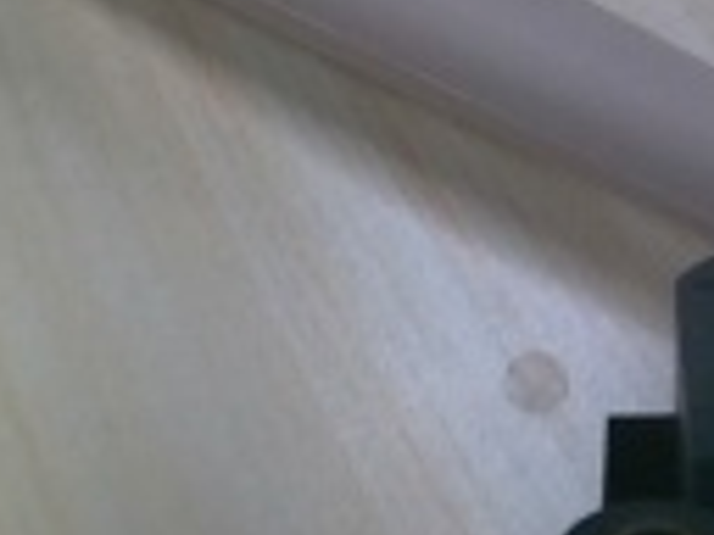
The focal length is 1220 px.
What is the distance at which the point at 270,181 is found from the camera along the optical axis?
0.14 meters

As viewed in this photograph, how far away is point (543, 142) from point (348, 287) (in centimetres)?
2.5

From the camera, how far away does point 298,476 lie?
118 millimetres

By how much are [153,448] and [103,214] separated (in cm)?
2.9

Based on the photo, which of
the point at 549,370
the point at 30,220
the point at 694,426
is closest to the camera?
the point at 694,426

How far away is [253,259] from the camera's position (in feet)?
0.43

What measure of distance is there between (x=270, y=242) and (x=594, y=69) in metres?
0.04

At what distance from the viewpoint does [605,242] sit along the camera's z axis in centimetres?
12.2

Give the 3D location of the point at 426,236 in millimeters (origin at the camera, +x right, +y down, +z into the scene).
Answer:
(8, -3, 128)

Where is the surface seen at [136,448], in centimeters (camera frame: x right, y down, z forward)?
(-2.0, 1.7, 12.3)

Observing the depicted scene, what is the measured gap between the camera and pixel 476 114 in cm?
12.9

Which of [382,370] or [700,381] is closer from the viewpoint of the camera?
[700,381]

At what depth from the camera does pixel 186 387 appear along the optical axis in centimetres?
12.5

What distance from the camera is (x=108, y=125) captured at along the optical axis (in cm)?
14.5

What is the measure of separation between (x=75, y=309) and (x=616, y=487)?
71mm

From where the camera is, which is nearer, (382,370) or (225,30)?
(382,370)

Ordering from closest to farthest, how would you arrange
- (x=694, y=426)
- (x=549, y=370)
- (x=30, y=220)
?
1. (x=694, y=426)
2. (x=549, y=370)
3. (x=30, y=220)

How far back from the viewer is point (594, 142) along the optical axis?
0.10m

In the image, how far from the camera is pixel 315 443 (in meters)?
0.12

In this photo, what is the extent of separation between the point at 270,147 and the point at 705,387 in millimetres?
73

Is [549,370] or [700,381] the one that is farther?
[549,370]

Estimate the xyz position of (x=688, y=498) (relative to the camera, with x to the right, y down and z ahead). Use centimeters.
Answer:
(2.0, 1.4, 7.2)
